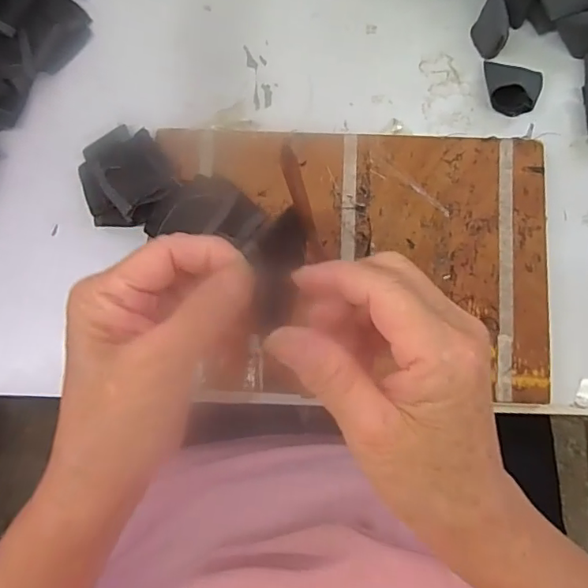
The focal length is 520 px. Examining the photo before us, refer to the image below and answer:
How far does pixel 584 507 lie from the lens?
42.11 inches

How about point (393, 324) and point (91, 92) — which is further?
point (91, 92)

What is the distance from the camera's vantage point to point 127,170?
14.03 inches

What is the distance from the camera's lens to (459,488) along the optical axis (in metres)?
0.191

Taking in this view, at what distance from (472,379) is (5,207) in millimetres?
347

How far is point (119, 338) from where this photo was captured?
0.701ft

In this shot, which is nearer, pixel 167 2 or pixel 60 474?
pixel 60 474

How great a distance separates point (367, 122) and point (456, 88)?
0.233ft

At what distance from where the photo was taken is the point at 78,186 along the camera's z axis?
382 mm

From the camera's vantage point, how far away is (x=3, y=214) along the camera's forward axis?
1.247 feet

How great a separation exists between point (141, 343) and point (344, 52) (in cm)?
27.2

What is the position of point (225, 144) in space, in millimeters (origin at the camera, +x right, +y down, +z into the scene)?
(-48, -106, 355)

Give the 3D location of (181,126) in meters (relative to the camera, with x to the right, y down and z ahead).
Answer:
(-0.081, -0.122, 0.366)

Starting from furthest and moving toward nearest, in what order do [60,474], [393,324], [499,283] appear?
[499,283] → [60,474] → [393,324]

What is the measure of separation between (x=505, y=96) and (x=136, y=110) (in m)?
0.265

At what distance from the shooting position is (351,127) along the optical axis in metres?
0.365

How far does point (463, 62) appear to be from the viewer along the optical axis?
0.359 metres

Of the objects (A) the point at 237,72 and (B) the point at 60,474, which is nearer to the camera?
(B) the point at 60,474

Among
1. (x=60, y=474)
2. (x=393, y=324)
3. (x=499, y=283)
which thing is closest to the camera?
(x=393, y=324)

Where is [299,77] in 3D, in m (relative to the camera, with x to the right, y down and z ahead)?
(0.005, -0.162, 0.369)

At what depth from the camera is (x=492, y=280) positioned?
1.134 feet

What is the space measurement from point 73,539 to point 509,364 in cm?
26.2

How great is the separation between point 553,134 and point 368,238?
0.502ft
